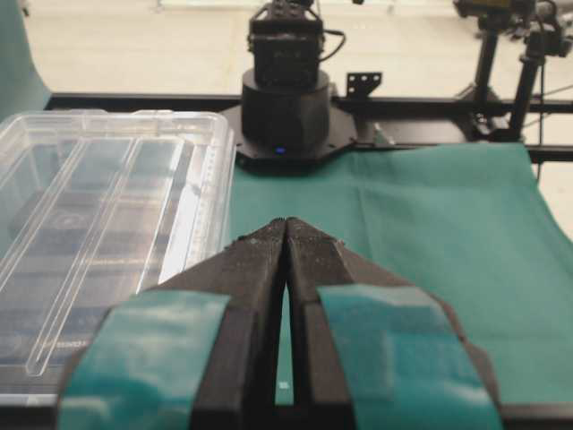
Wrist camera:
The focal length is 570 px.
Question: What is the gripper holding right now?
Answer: Nothing

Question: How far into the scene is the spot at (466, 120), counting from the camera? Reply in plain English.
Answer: Roughly 0.806 m.

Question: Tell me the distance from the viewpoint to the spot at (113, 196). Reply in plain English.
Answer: Estimated at 0.493 m.

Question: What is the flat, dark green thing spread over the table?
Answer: It is a piece of cloth.

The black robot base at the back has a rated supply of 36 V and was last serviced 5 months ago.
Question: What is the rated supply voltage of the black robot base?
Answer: 36 V

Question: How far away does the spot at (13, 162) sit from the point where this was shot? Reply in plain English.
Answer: 0.481 m, roughly.

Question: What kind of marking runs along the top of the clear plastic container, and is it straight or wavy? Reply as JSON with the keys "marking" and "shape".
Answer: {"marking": "raised ridges", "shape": "straight"}

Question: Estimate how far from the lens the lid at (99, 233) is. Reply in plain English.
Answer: The camera is 0.446 m from the lid at (99, 233).

